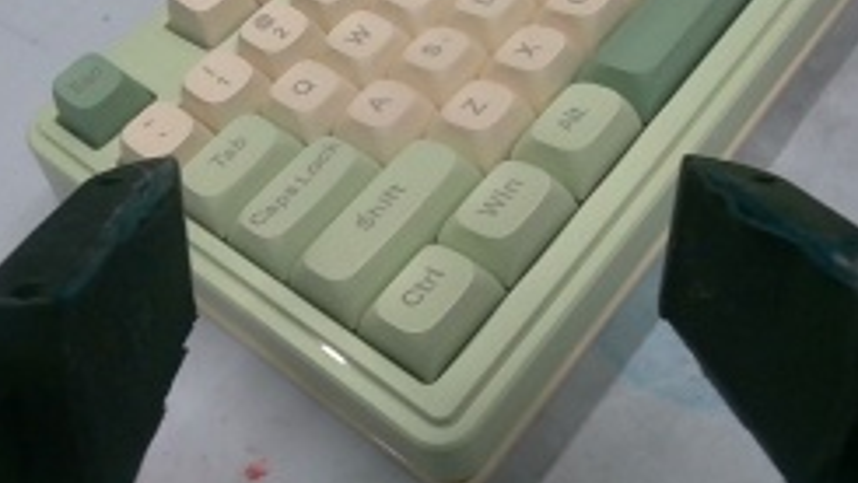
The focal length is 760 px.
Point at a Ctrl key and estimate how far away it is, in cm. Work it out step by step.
Pixel: (436, 302)
Edge pixels: (392, 356), (471, 261)
Apparent span = sqrt((471 - 392)**2 + (356 - 261)**2) = 124 px
True span ~ 2.2 cm
Distance = focal length * true span / apparent span = 760 * 2.2 / 124 = 13.5 cm
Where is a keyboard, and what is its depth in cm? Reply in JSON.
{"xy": [499, 22], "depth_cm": 17.0}
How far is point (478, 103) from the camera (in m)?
0.157
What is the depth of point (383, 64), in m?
0.174
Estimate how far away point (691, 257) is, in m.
0.104
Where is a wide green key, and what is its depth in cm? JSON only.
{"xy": [663, 36], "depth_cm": 15.7}
